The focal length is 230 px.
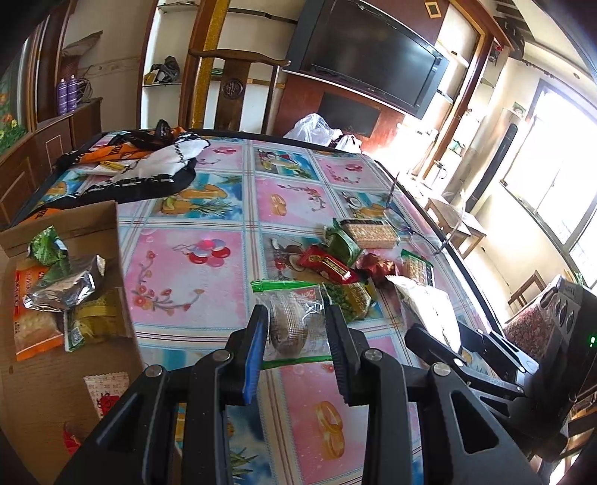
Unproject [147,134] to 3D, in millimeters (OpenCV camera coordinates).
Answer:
(-288, -224, 330)

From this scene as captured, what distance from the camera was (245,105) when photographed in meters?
1.263

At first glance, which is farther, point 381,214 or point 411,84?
point 411,84

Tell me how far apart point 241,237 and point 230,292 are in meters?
0.078

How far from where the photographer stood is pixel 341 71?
1117 mm

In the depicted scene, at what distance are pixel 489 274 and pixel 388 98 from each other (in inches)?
86.17

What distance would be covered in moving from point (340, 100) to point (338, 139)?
36.5 centimetres

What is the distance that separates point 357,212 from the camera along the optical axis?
1.269ft

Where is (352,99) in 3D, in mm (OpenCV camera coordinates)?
(403, -1122, 1388)

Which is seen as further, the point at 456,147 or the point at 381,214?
the point at 456,147

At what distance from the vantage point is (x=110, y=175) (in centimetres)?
27.7

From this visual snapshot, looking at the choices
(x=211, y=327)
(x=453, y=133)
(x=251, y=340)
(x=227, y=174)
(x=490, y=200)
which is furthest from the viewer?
(x=490, y=200)

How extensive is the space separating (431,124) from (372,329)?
2313mm

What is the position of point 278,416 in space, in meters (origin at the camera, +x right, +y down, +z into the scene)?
(-0.015, 0.128, 0.144)

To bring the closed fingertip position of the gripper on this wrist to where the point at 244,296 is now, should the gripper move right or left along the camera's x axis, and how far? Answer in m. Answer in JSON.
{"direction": "left", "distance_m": 0.050}

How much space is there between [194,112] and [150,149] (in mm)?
1089

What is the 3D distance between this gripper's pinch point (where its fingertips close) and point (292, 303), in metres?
0.018

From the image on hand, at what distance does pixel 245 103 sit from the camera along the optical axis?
4.106 ft

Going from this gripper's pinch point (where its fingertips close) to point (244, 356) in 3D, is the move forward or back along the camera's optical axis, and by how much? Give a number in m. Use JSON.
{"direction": "back", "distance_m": 0.053}

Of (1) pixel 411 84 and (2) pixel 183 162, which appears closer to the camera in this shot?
(2) pixel 183 162

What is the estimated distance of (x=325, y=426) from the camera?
0.474 feet

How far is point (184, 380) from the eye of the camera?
2.58 inches

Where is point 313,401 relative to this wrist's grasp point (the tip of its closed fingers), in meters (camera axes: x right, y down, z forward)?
(0.014, 0.089, 0.029)

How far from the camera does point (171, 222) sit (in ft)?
0.827

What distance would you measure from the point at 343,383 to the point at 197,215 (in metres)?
0.264

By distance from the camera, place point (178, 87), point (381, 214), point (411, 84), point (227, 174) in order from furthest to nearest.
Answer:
point (411, 84) > point (178, 87) > point (381, 214) > point (227, 174)

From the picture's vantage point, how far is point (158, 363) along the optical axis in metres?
0.144
